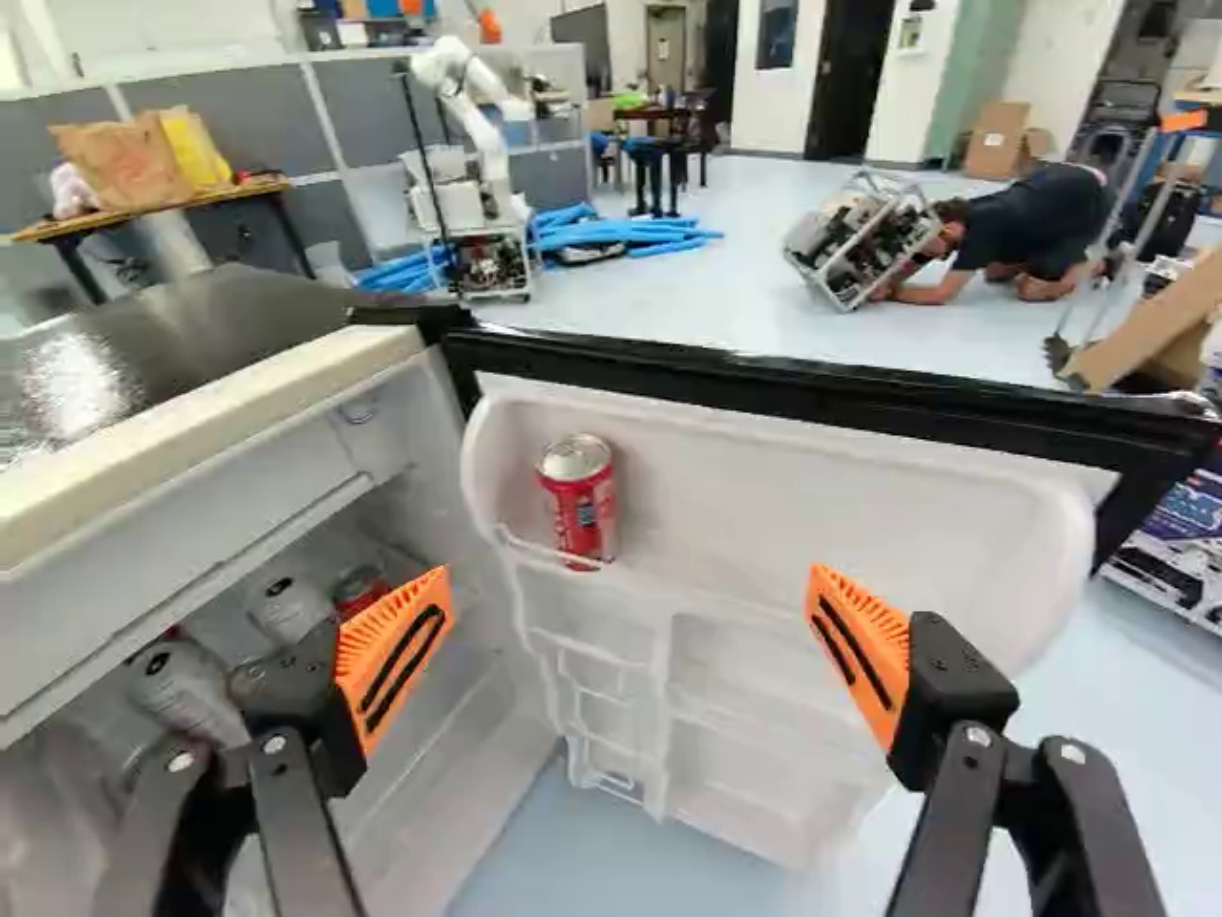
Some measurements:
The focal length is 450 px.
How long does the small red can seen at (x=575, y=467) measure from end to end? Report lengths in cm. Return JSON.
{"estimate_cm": 9.3}

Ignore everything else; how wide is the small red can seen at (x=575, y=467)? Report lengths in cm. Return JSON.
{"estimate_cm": 5.0}

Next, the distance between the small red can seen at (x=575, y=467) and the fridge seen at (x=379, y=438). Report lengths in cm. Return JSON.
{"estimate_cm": 24.1}

